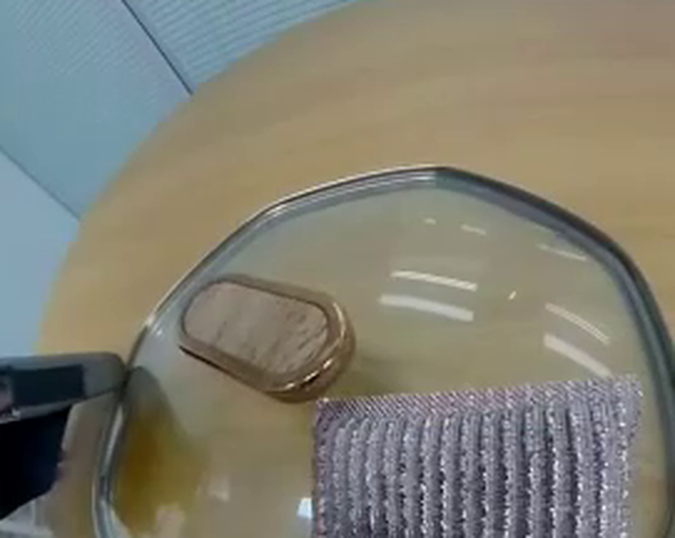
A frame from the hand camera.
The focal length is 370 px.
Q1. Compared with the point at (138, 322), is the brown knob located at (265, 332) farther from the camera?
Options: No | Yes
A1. No

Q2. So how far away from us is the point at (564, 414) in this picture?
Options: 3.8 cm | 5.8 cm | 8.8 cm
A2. 8.8 cm

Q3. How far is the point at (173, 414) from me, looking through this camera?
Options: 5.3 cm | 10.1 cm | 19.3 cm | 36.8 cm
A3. 19.3 cm

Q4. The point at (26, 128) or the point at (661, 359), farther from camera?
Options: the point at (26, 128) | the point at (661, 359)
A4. the point at (26, 128)

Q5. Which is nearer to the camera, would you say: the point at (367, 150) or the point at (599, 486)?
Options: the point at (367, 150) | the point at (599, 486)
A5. the point at (599, 486)

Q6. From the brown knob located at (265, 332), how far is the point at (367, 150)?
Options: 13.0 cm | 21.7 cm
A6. 21.7 cm

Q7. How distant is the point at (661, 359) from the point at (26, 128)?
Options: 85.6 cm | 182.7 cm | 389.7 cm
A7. 182.7 cm

